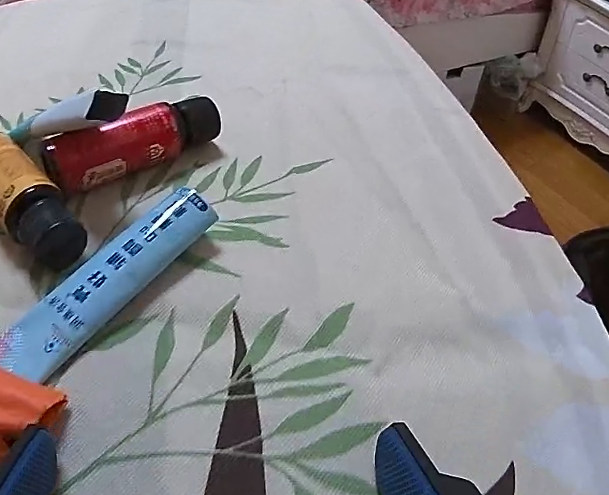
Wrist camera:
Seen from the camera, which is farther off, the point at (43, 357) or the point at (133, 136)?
point at (133, 136)
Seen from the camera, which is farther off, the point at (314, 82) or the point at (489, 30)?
point at (489, 30)
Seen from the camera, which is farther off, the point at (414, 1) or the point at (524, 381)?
point at (414, 1)
